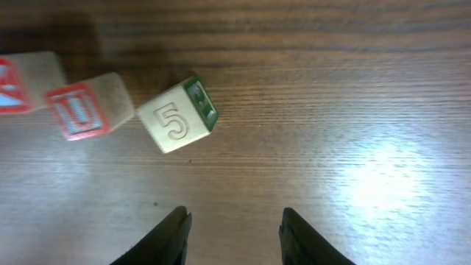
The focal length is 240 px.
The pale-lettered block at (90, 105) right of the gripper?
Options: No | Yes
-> No
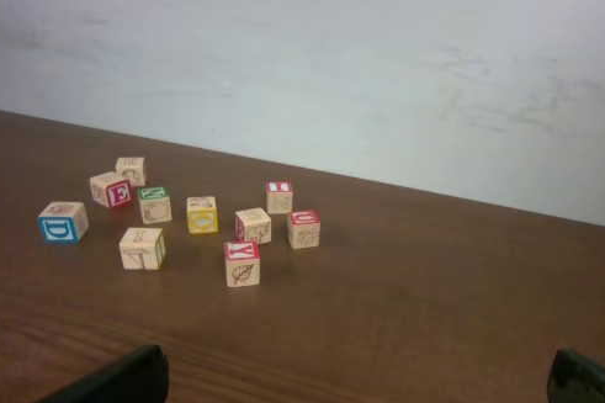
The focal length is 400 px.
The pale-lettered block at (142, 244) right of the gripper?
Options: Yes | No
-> No
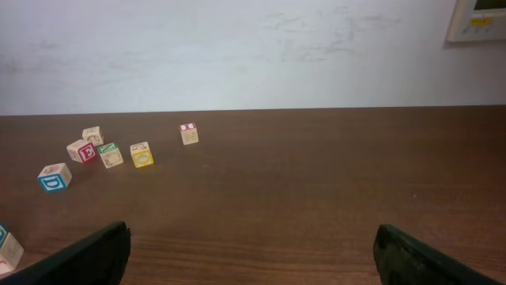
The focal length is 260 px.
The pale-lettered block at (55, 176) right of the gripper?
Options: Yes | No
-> No
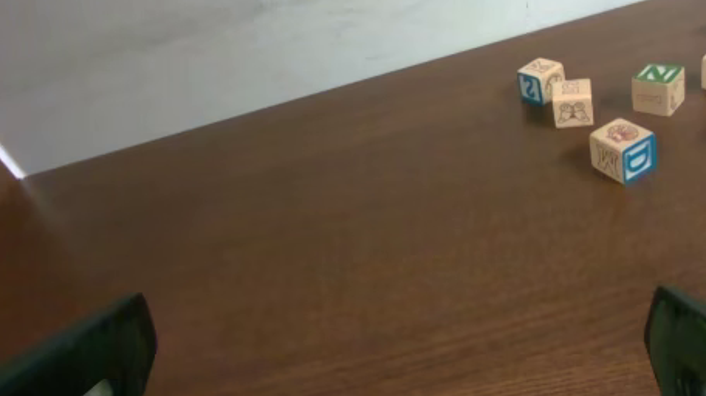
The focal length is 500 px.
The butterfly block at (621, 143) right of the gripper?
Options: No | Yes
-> Yes
